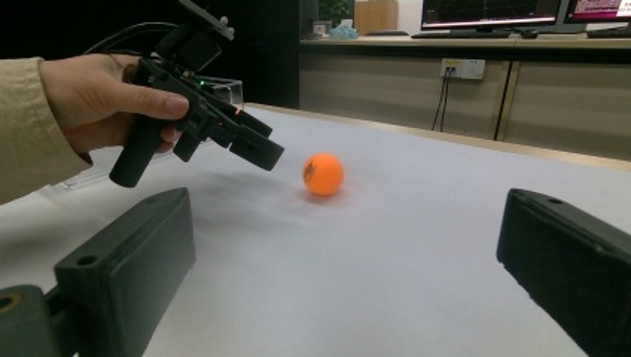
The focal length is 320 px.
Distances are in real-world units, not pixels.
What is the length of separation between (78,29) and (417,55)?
1.30m

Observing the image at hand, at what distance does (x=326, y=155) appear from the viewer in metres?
0.31

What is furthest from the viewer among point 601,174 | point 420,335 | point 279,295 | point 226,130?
point 601,174

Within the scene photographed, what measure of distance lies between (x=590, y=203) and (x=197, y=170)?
0.40 m

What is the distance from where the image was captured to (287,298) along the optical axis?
0.20 m

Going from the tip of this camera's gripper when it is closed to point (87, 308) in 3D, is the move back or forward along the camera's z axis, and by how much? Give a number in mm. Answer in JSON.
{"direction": "back", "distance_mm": 56}

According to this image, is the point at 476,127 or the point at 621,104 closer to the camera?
the point at 621,104

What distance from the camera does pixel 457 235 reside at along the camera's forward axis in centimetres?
25.0

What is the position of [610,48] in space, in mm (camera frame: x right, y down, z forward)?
(1016, -446, 1105)

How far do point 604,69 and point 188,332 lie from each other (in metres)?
1.54

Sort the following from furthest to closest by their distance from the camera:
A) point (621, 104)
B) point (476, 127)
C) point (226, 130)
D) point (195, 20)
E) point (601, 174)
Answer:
point (476, 127) → point (621, 104) → point (601, 174) → point (195, 20) → point (226, 130)

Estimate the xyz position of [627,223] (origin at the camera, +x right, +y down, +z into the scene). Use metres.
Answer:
(0.247, 0.036, 0.255)

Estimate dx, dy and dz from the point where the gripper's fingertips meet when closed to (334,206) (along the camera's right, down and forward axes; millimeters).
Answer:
(9, 19, 187)

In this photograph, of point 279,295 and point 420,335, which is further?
point 279,295

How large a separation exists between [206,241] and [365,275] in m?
0.13

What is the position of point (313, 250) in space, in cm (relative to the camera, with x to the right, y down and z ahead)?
(-0.1, 5.4, 24.1)

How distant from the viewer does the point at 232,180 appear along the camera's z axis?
355 millimetres

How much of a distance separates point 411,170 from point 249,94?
1.14 meters

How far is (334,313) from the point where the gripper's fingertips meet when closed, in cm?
10.5

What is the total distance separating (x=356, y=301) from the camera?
19.6cm

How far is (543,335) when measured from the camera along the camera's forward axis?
169 millimetres

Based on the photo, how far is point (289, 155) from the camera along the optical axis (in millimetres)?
414

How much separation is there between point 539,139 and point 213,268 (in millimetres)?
1520

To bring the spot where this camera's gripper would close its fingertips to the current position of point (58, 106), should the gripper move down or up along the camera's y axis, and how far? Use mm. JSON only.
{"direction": "up", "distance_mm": 55}

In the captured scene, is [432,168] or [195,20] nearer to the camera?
[195,20]

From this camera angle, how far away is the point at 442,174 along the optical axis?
34.7 cm

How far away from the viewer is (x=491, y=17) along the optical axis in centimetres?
157.9
